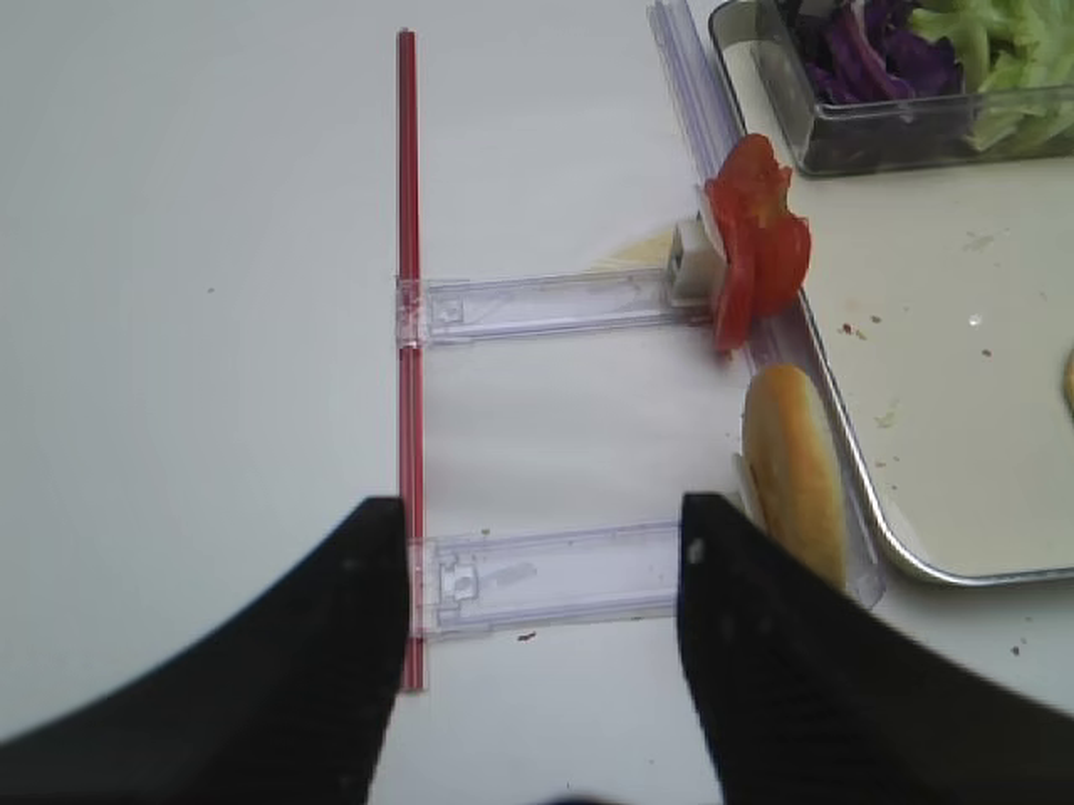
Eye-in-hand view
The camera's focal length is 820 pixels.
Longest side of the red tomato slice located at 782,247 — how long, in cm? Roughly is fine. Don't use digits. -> Four centimetres.
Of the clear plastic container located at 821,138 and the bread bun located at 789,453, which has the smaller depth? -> The bread bun.
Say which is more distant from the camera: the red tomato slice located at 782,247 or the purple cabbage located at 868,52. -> The purple cabbage.
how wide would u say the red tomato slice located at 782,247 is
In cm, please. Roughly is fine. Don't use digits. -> Two centimetres.
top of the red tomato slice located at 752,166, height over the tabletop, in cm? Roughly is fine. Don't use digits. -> Six centimetres.
